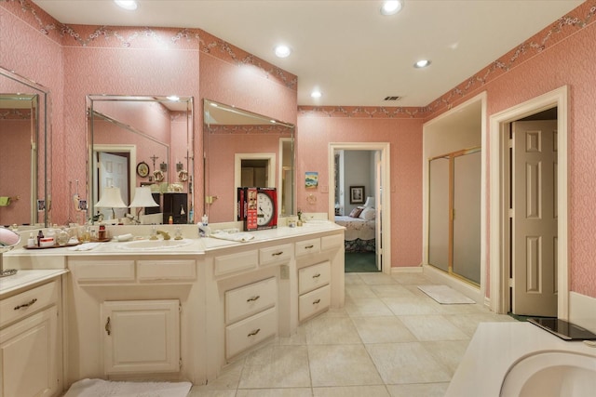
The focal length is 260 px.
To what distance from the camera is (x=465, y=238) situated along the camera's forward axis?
3246 mm

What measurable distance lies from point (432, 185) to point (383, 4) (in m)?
2.67

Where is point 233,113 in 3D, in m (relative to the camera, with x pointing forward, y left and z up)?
(2.35, 0.59, 0.77)

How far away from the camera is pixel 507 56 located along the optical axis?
95.5 inches

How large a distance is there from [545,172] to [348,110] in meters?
2.36

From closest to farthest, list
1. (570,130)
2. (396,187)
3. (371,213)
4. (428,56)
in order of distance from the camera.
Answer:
(570,130) < (428,56) < (396,187) < (371,213)

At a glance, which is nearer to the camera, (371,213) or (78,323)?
(78,323)

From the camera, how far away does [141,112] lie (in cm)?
206

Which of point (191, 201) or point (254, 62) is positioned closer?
point (191, 201)

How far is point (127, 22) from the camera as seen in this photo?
6.57 ft

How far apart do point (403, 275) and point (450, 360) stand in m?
1.98

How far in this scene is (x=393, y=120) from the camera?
12.6 ft

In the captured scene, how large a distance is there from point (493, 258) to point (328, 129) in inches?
99.3

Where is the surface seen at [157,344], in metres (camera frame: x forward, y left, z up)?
(1.56, 0.85, -0.89)

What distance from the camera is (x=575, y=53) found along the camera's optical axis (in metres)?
1.84

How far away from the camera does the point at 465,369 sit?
1.13 meters

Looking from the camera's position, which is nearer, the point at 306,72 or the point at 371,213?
the point at 306,72

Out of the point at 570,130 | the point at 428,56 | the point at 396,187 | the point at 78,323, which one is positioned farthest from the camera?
the point at 396,187

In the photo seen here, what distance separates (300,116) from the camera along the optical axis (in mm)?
3736

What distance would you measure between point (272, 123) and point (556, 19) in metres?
2.40

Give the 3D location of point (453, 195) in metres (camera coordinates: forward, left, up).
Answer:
(3.46, -2.10, 0.04)

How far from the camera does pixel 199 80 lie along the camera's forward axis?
2107 mm

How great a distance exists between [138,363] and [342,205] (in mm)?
6360
